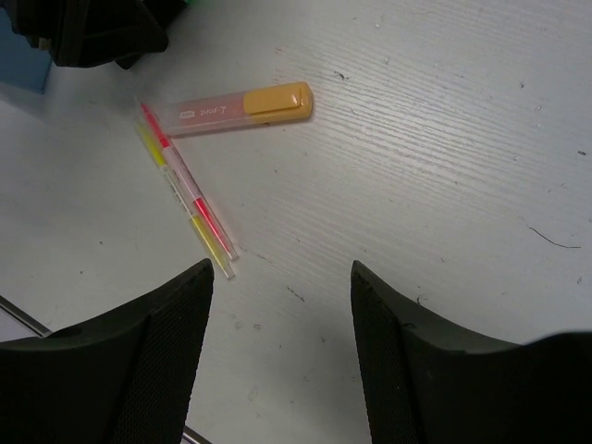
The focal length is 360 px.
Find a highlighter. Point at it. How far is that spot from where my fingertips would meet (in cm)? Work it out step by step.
Where the fingertips would meet: at (280, 267), depth ~ 14.9 cm
Highlighter: at (284, 102), depth ~ 24.1 cm
Ahead = object depth - fingertip depth = 24.1 - 14.9 = 9.2 cm
Right of the fingertips ~ -0.2 cm
Down from the fingertips ~ -10.0 cm
Distance = sqrt(ahead**2 + right**2 + down**2) = sqrt(9.2**2 + (-0.2)**2 + (-10.0)**2) = 13.6 cm
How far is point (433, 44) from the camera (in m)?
0.23
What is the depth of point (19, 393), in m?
0.05
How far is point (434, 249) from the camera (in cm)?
23.0
